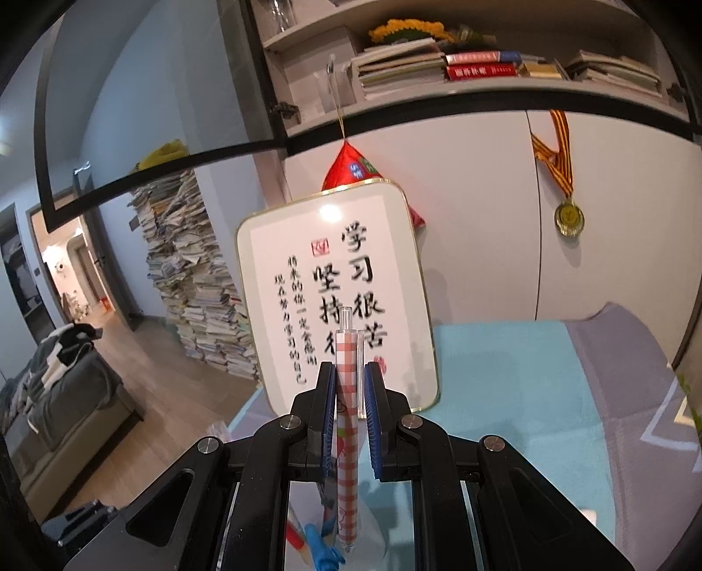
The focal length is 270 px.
(1) Please report the distance between the lens and the pink checked pen at x=347, y=444. [millimeters]
Solution: Around 113 mm.
(2) Please report the distance between the lens and the spot at x=516, y=357. [millimeters]
Solution: Around 284 mm.
(3) Please report the distance between the lens and the spot at x=465, y=355. [millimeters]
Solution: Around 316 mm.
(4) Please report the distance between the lens and the spot at x=546, y=364. [millimeters]
Solution: Around 256 mm.
(5) Please report the distance between the lens and the spot at x=386, y=198. [millimeters]
Solution: Around 255 mm.
(6) Please report the distance between the lens and the spot at x=420, y=131. [millimeters]
Solution: Around 405 mm.
(7) Tell me the distance between the camera and the spot at x=173, y=342. [millimeters]
Solution: Around 1769 mm.
(8) Tell me the distance between the camera and the spot at x=220, y=334. [millimeters]
Solution: Around 1127 mm.
